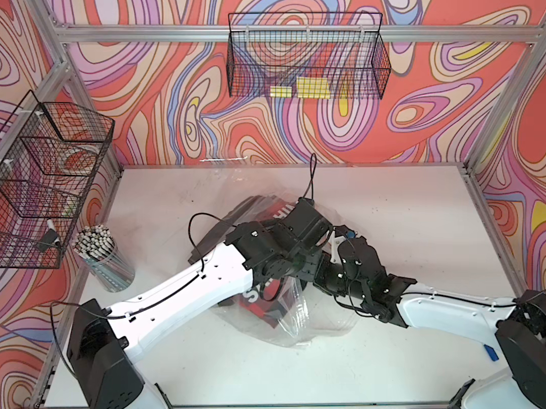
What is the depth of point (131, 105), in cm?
109.5
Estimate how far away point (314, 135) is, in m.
1.19
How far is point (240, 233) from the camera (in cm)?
52.7
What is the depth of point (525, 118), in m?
1.02
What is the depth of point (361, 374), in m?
0.82
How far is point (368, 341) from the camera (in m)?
0.87
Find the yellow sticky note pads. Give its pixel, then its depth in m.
(306, 89), 0.847 m
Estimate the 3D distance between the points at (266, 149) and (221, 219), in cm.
32.7
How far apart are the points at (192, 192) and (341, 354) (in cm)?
64.4
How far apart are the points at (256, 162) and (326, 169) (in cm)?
23.8
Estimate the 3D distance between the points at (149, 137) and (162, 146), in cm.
4.9
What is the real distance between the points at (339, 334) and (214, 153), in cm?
69.4
